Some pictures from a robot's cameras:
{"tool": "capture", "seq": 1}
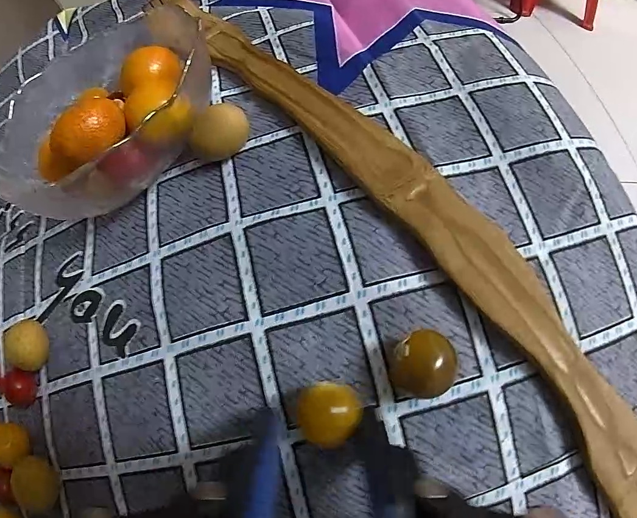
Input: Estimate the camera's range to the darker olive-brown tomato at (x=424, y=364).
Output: 108 mm
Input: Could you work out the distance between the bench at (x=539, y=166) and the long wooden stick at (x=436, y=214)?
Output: 61 mm
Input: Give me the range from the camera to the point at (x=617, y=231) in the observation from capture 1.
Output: 129 mm
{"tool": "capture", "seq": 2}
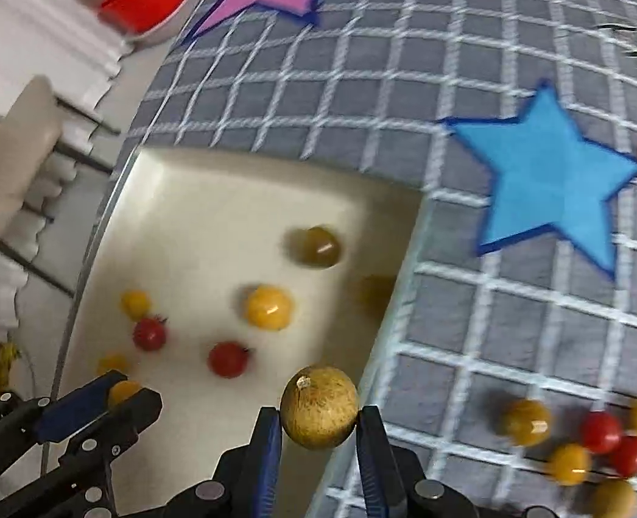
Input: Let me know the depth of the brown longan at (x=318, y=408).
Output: 103 mm
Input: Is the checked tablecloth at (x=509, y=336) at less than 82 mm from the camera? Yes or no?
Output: no
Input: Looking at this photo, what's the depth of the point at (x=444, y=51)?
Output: 223 mm
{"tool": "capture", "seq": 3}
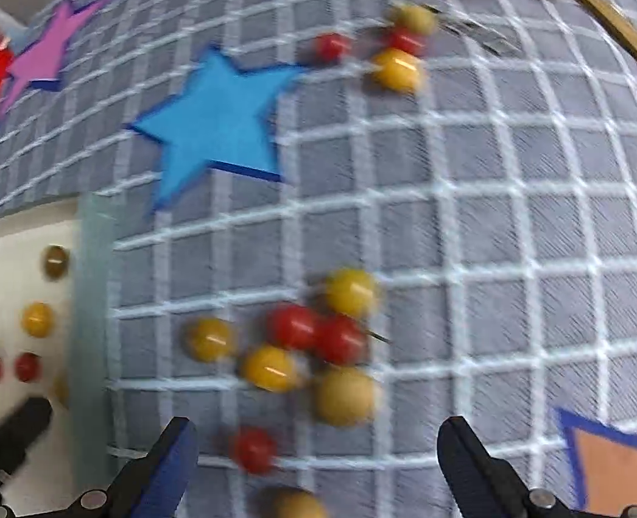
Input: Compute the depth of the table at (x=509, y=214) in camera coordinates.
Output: 170 mm
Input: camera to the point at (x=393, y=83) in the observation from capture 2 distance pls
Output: 227 mm
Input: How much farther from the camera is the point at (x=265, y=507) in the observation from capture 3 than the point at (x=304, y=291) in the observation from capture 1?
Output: 22 mm
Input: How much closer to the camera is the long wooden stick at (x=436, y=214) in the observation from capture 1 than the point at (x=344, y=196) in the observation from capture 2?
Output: 75 mm
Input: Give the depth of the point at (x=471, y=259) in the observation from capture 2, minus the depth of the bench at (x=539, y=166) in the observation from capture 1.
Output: 40 mm
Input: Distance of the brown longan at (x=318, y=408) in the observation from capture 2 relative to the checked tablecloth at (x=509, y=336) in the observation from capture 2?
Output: 115 mm
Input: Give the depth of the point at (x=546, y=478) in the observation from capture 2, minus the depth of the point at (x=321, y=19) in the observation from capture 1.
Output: -61 mm
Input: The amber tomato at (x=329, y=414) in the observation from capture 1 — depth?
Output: 106 mm
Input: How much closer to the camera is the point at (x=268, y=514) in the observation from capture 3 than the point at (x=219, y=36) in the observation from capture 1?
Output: 39 mm
